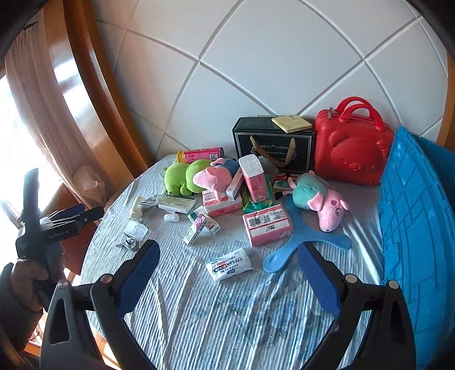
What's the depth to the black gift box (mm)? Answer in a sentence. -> The scene depth at the black gift box is 567mm.
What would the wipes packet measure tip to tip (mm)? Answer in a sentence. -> Measured along its longest side, the wipes packet is about 114mm.
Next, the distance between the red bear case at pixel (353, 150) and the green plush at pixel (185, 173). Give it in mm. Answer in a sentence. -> The green plush lies at a distance from the red bear case of about 573mm.
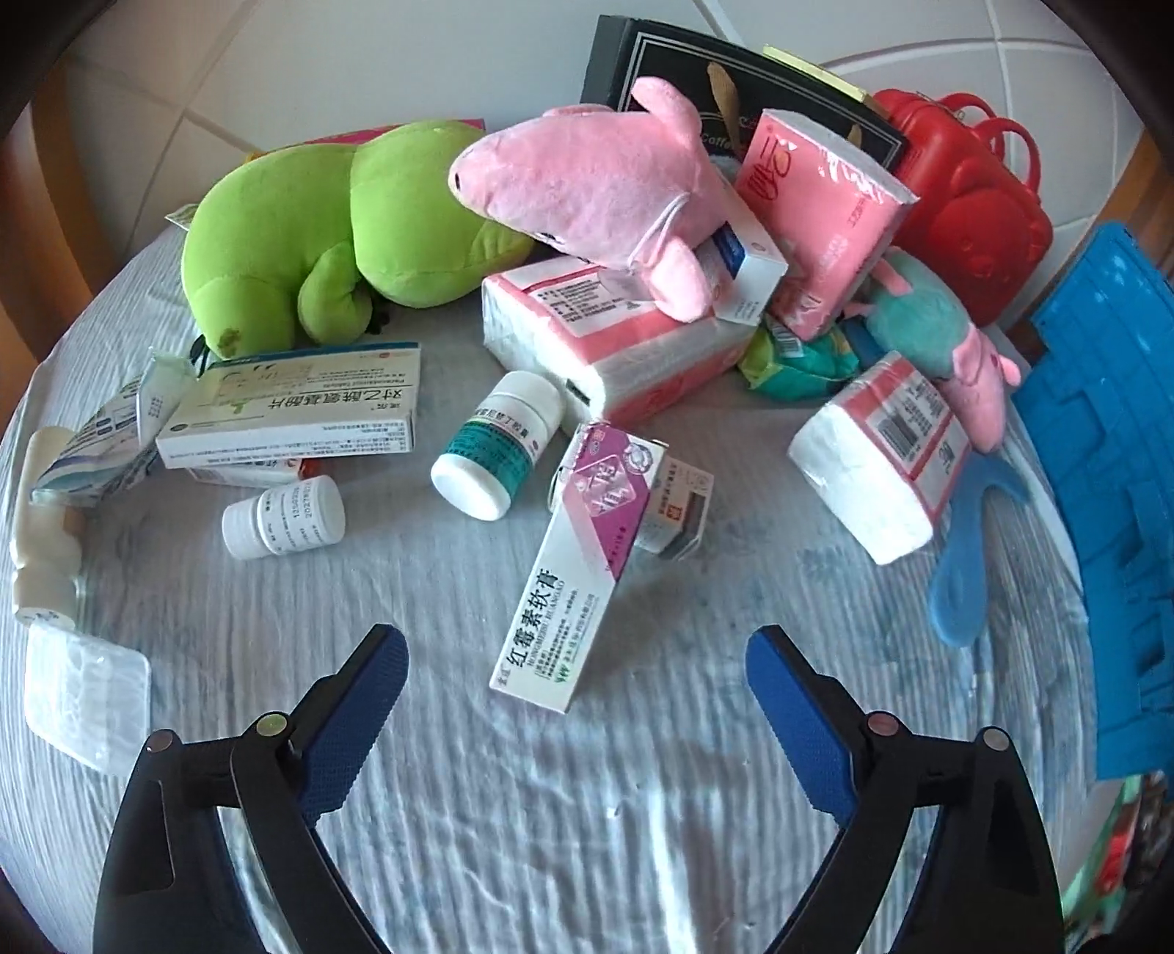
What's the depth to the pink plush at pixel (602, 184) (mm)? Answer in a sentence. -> The scene depth at the pink plush at pixel (602, 184) is 137mm.
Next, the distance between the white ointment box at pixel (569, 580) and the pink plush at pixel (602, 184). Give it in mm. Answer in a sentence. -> The pink plush at pixel (602, 184) lies at a distance from the white ointment box at pixel (569, 580) of about 143mm.
